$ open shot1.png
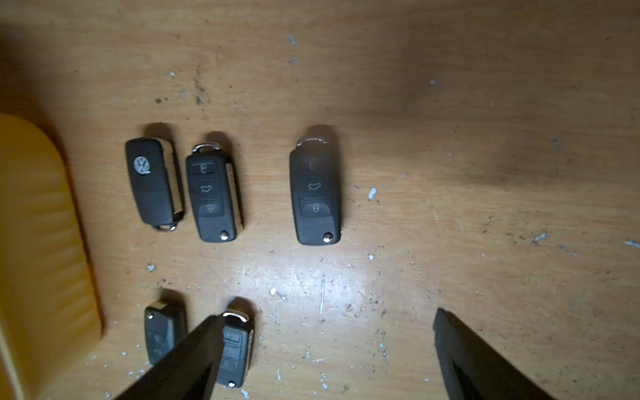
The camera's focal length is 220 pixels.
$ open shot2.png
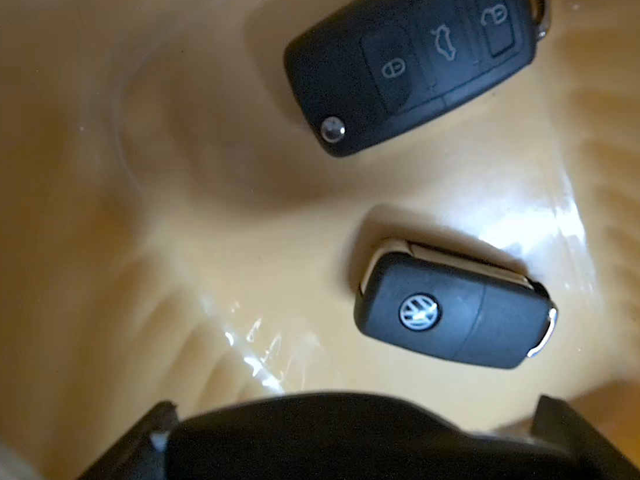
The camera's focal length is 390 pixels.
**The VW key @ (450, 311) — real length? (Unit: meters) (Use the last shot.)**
About 0.065 m.

